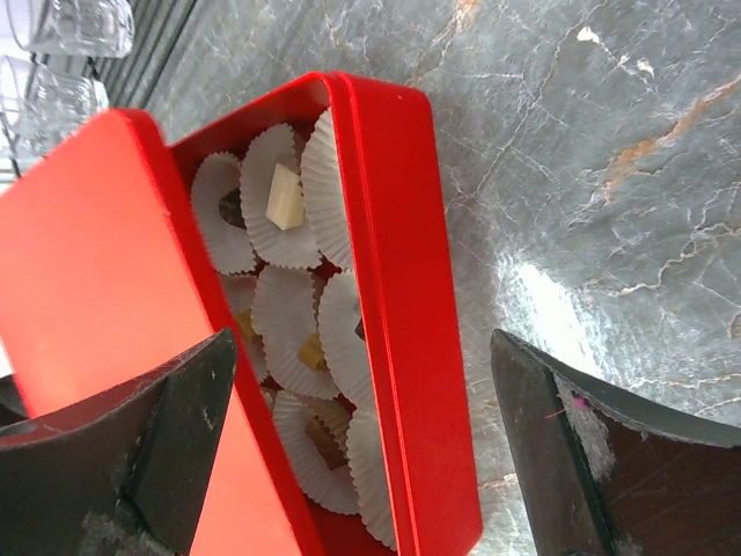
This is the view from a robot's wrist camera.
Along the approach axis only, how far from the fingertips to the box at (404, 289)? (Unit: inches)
1.7 inches
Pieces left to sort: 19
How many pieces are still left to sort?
There are 19 pieces left to sort.
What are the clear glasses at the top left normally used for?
Holding drinks
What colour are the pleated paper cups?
White
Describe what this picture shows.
A partly open red box holding small pieces in white pleated paper cups sits on a grey veined surface, with dark gripper fingers in front and clear glasses at the top left.
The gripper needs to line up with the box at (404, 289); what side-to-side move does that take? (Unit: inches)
right 0.7 inches
